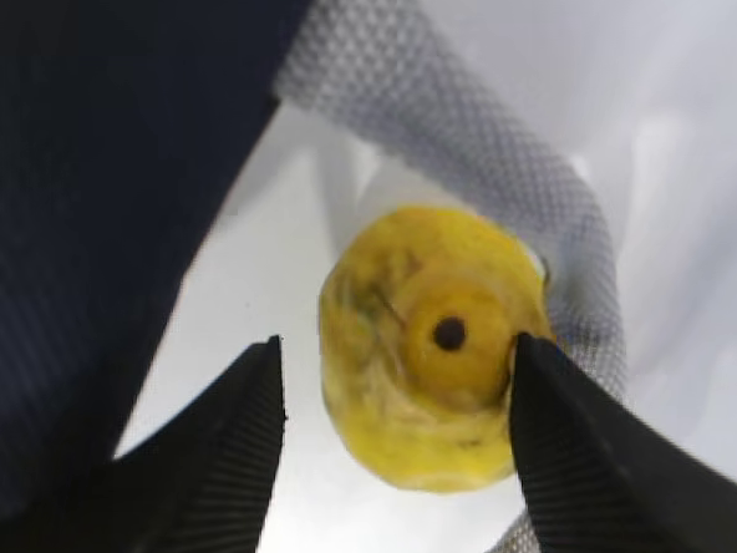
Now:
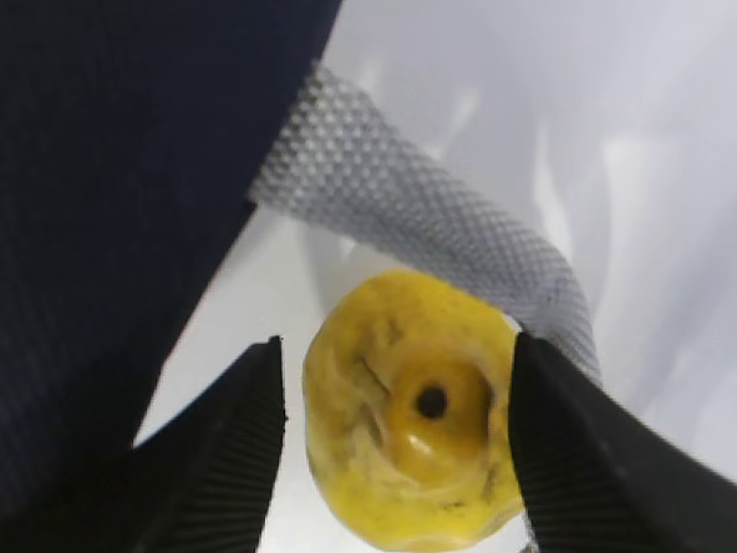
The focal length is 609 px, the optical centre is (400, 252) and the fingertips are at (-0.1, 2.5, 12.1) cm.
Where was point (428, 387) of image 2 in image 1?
[445, 319]
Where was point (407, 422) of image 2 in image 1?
[423, 355]
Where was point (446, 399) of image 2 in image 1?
[465, 331]
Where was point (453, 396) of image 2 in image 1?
[473, 329]
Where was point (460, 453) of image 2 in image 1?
[478, 390]
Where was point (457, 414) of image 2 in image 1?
[476, 348]
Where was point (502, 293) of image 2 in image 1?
[528, 226]
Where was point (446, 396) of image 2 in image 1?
[465, 329]
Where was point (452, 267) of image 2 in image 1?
[481, 191]
